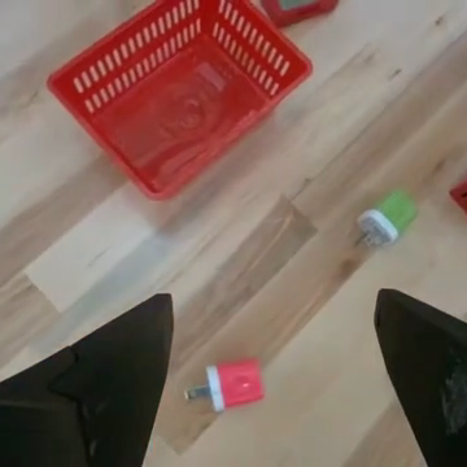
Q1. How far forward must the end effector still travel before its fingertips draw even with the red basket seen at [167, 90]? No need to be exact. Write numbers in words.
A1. twenty-seven centimetres

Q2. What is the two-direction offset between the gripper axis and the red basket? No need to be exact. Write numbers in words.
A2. left by seven centimetres; up by five centimetres

